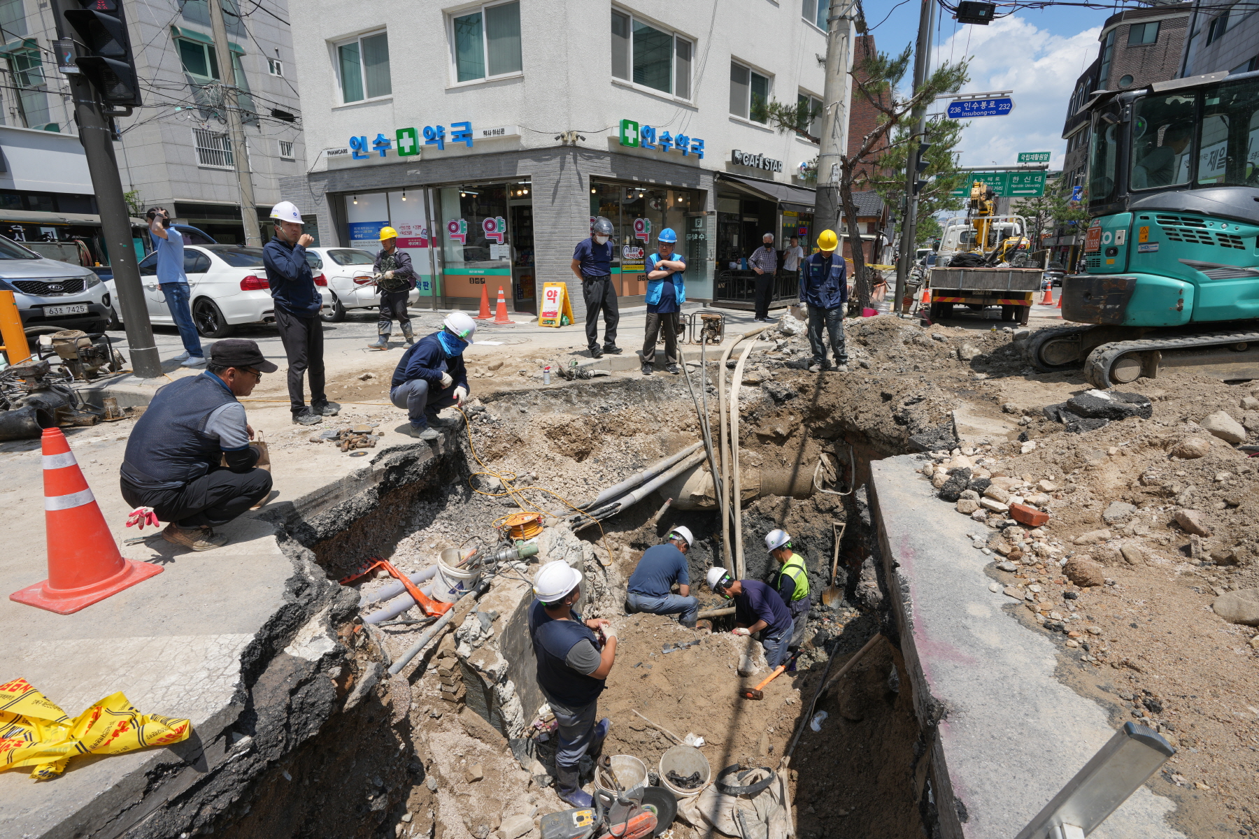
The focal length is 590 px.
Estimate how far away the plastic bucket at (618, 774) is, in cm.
423.0
